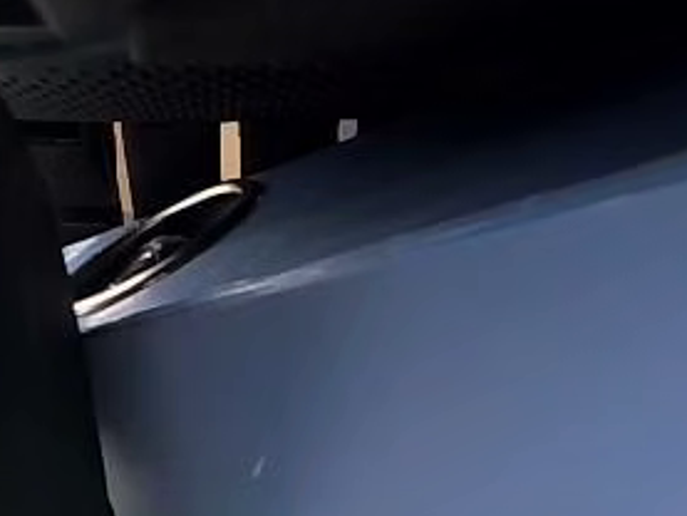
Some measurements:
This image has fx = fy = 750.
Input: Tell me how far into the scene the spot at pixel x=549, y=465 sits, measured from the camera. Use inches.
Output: About 2.7 inches.
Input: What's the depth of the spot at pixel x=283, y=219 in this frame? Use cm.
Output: The spot at pixel x=283, y=219 sits about 8.3 centimetres away.
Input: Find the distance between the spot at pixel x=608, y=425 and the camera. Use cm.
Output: About 6.4 centimetres.
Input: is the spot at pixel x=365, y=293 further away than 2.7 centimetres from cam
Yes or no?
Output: yes
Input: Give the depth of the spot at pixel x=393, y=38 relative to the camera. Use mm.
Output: 67 millimetres.
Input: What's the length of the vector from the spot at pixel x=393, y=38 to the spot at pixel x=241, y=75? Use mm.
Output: Somewhere around 32 millimetres.
